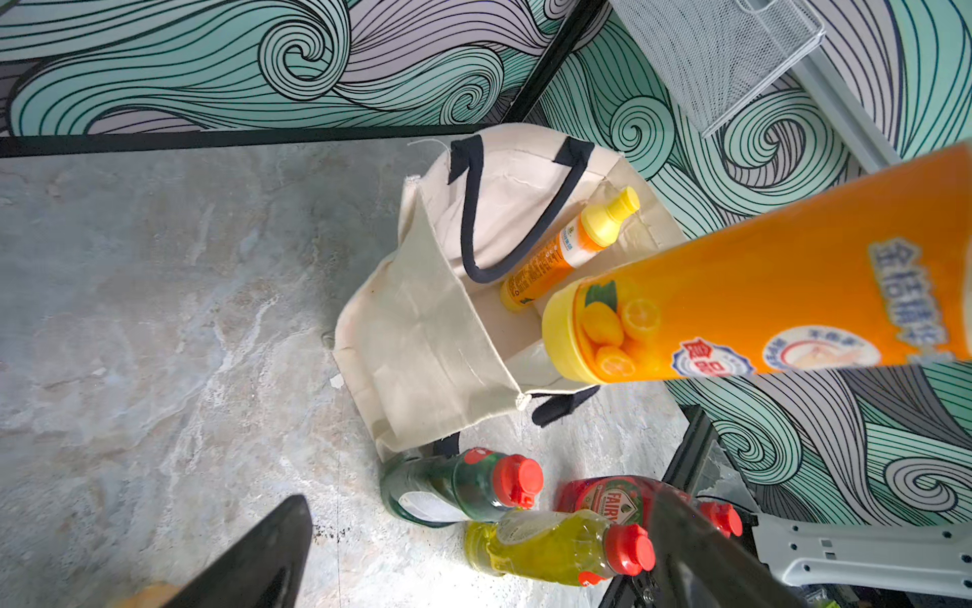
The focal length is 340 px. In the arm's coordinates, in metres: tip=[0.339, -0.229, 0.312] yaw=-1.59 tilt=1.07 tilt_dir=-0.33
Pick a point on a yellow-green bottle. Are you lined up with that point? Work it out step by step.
Yellow-green bottle: at (575, 549)
Where the gripper would land if lowered vertically: (325, 515)
Gap right in the picture ~ 0.175 m
Gap up in the picture ~ -0.025 m
Picture right, in the arm's axes = (cos(yaw), sin(yaw)) = (cos(-1.59), sin(-1.59)) = (-0.019, -1.000)
Picture up, in the arm's axes = (-sin(yaw), cos(yaw)) = (1.000, -0.019)
Move = gap right * picture right + gap up * picture up = 0.175 * (-0.019, -1.000) + (-0.025) * (1.000, -0.019) = (-0.028, -0.175) m
Goal = tip + move = (0.339, -0.229) + (-0.028, -0.175) = (0.311, -0.404) m
Length of the move = sqrt((-0.028)**2 + (-0.175)**2) = 0.177 m
Lined up (within 0.02 m)? 0.177 >= 0.02, so no
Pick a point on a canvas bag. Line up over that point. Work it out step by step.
Canvas bag: at (443, 362)
Where the gripper would land if lowered vertically: (325, 515)
Gap right in the picture ~ 0.030 m
Gap up in the picture ~ 0.082 m
Picture right, in the arm's axes = (cos(yaw), sin(yaw)) = (cos(-1.59), sin(-1.59)) = (-0.019, -1.000)
Picture up, in the arm's axes = (-sin(yaw), cos(yaw)) = (1.000, -0.019)
Move = gap right * picture right + gap up * picture up = 0.030 * (-0.019, -1.000) + 0.082 * (1.000, -0.019) = (0.081, -0.032) m
Goal = tip + move = (0.339, -0.229) + (0.081, -0.032) = (0.420, -0.261) m
Length of the move = sqrt(0.081**2 + (-0.032)**2) = 0.087 m
Lined up before the move (within 0.02 m)? 0.087 >= 0.02, so no
